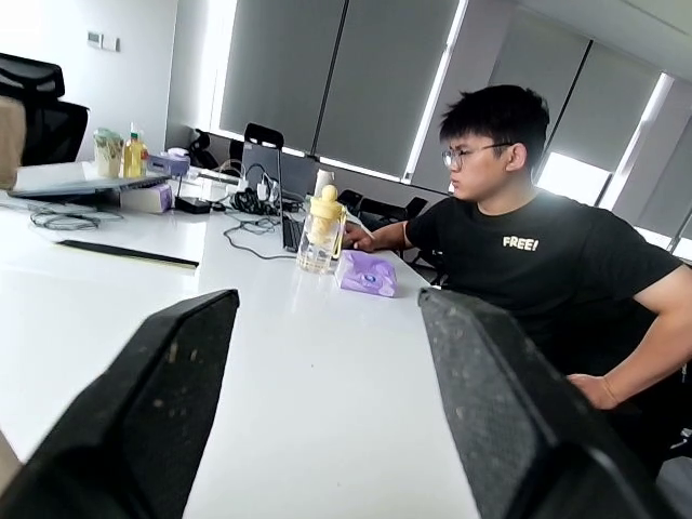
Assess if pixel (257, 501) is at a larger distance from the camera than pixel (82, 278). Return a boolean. false
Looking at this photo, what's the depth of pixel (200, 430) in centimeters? 7.7 cm
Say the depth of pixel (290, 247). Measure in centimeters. 81.8 cm
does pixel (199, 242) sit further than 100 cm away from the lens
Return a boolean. false
